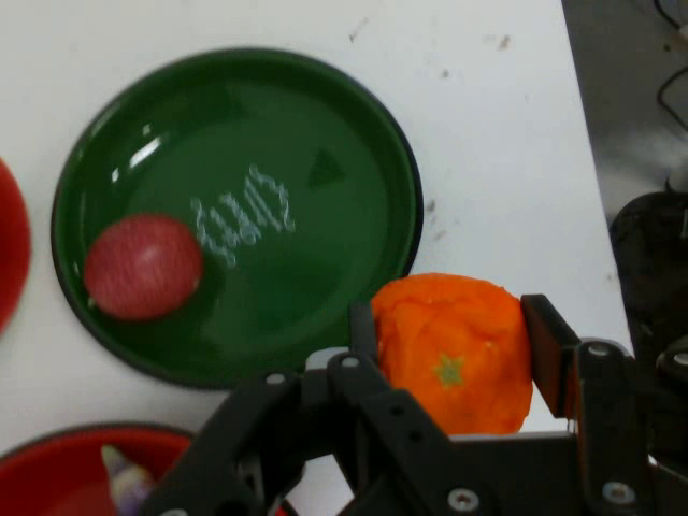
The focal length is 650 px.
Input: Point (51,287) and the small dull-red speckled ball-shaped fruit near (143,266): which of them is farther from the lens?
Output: Point (51,287), by depth.
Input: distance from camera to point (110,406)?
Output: Close to 39.2 cm.
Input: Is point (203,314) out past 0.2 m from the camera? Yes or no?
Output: Yes
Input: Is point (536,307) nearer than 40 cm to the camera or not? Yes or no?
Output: Yes
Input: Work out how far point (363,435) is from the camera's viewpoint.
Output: Approximately 11.8 cm.
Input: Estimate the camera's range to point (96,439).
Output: Roughly 34.9 cm.
